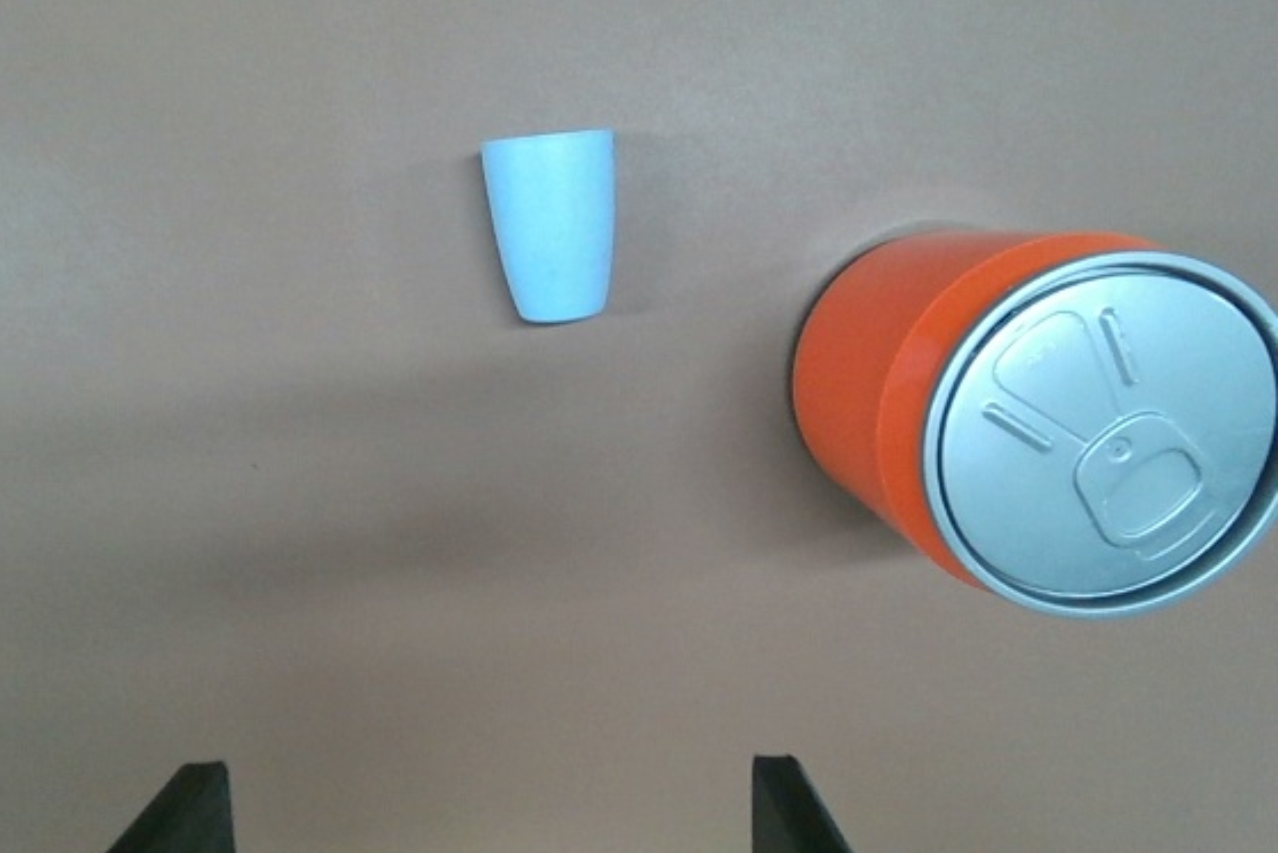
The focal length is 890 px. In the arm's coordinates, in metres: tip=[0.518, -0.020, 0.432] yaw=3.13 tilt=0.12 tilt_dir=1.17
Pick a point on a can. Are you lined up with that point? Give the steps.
Can: at (1045, 401)
Spot straight below the gripper: (558, 394)
Offset right in the picture ≈ 0.216 m
Offset up in the picture ≈ 0.029 m
Picture right, in the arm's axes = (cos(yaw), sin(yaw)) = (cos(3.13), sin(3.13)) = (-1.000, 0.012)
Picture up, in the arm's axes = (-sin(yaw), cos(yaw)) = (-0.012, -1.000)
Move = offset right · picture right + offset up · picture up = 0.216 · (-1.000, 0.012) + 0.029 · (-0.012, -1.000) = (-0.216, -0.026) m
Target = tip + move = (0.518, -0.020) + (-0.216, -0.026) = (0.302, -0.046) m
Distance to move = √((-0.216)² + (-0.026)²) = 0.218 m
Lined up (within 0.02 m)? 0.218 ≥ 0.02, so no
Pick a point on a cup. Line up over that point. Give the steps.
Cup: at (549, 181)
Spot straight below the gripper: (558, 394)
Offset right in the picture ≈ -0.002 m
Offset up in the picture ≈ 0.130 m
Picture right, in the arm's axes = (cos(yaw), sin(yaw)) = (cos(3.13), sin(3.13)) = (-1.000, 0.012)
Picture up, in the arm's axes = (-sin(yaw), cos(yaw)) = (-0.012, -1.000)
Move = offset right · picture right + offset up · picture up = -0.002 · (-1.000, 0.012) + 0.130 · (-0.012, -1.000) = (0.000, -0.130) m
Target = tip + move = (0.518, -0.020) + (0.000, -0.130) = (0.518, -0.150) m
Distance to move = √(0.000² + (-0.130)²) = 0.130 m
Lined up before moving (within 0.02 m)? 0.130 ≥ 0.02, so no
